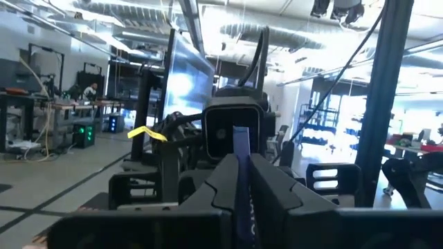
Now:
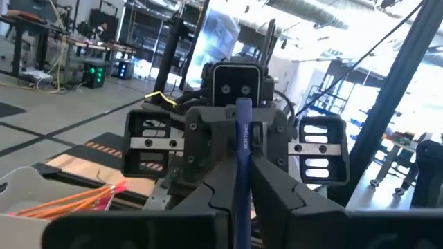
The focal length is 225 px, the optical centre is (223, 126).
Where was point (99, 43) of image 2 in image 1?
[86, 102]
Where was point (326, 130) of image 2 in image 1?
moved
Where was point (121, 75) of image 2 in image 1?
[112, 129]
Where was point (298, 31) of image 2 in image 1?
[275, 57]
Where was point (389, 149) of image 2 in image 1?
[392, 152]
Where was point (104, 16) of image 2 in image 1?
[90, 77]
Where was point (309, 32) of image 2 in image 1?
[285, 57]
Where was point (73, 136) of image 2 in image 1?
[64, 204]
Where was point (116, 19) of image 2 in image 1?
[102, 76]
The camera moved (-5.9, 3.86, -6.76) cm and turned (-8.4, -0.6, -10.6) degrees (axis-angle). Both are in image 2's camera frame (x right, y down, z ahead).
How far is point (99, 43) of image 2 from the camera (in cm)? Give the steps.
In image 1: (86, 102)
Lens distortion: small
Corrected for the turn = (86, 102) rotated by (8.4, 0.6, 10.6) degrees = (94, 43)
Parallax in x = 94 - 99 = -5 px, too small to triangulate
Estimated depth ≈ 474.8 cm
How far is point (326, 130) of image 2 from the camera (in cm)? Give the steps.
In image 1: it moved, so can't triangulate
Estimated depth ≈ 19.9 cm
